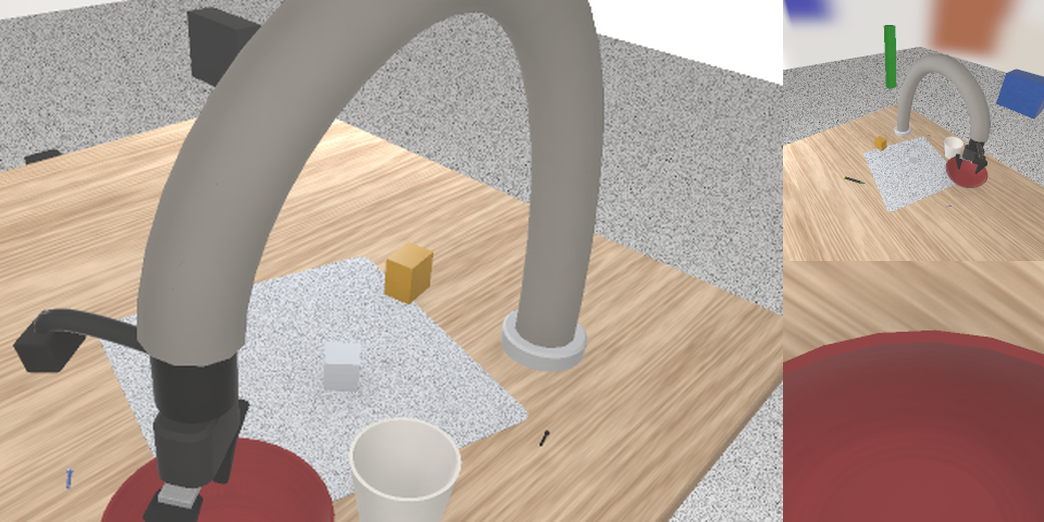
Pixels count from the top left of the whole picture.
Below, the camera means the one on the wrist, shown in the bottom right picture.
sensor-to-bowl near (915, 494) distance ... 19cm
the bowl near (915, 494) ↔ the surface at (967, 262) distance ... 8cm
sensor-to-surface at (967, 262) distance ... 18cm
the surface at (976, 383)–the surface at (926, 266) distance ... 5cm
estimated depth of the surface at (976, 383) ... 16cm
